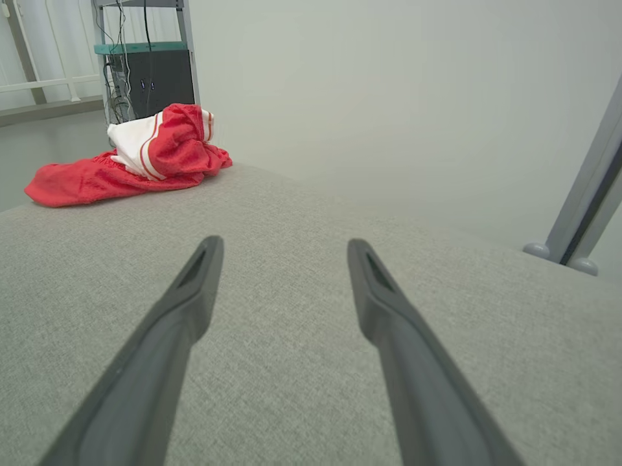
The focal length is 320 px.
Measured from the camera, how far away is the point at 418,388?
2.45 inches

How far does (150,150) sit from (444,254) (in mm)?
359

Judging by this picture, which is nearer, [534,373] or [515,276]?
[534,373]

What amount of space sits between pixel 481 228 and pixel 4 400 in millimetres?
704

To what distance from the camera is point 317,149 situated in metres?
0.799

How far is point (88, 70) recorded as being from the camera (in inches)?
100.16

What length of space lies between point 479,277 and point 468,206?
1.279ft

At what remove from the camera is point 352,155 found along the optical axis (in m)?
0.747

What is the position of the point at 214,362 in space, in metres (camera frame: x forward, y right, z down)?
(0.196, -0.061, 0.082)

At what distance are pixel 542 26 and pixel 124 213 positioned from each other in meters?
0.634

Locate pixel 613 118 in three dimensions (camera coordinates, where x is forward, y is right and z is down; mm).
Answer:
(460, 435, -165)

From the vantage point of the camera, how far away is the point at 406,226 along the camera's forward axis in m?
0.372

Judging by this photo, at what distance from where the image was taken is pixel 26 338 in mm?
209

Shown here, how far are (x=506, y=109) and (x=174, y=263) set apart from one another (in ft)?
1.847

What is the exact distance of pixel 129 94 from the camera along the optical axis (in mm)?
1824

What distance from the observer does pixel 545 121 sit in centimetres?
50.9

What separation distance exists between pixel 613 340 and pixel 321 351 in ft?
0.704

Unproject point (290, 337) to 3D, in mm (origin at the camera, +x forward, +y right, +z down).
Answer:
(216, -14, 71)

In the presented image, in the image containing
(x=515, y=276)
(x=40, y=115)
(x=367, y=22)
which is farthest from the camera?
(x=40, y=115)

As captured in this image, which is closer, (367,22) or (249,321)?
(249,321)

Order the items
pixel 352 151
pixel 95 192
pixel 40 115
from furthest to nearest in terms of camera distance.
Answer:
pixel 40 115 > pixel 352 151 > pixel 95 192

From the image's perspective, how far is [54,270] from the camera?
10.56 inches

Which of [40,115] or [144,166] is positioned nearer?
[144,166]
